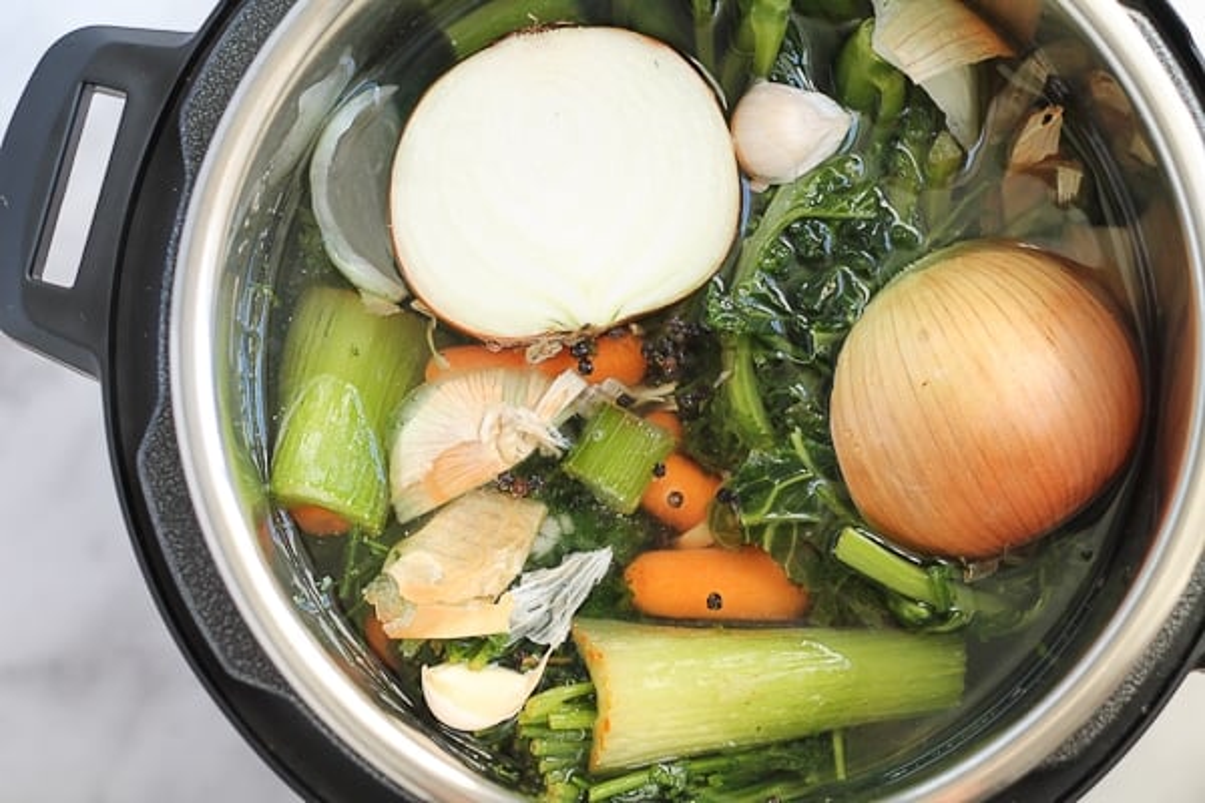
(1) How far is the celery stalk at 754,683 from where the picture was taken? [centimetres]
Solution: 53.8
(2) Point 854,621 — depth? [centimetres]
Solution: 54.5
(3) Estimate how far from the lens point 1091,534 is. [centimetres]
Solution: 53.8
